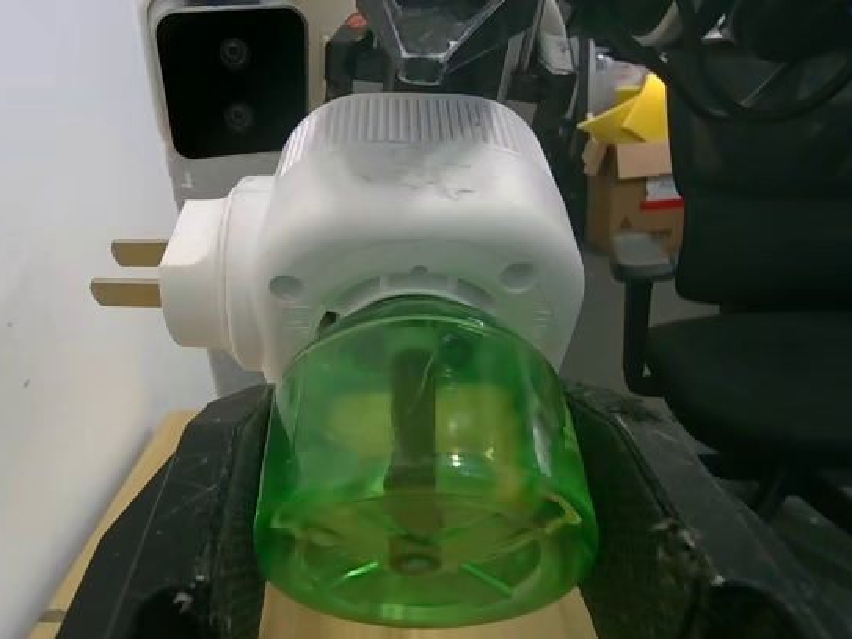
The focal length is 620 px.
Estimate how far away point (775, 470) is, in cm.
87.4
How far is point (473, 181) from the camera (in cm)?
9.2
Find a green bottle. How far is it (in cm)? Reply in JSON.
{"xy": [426, 501], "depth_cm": 6.9}
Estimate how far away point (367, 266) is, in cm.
9.1
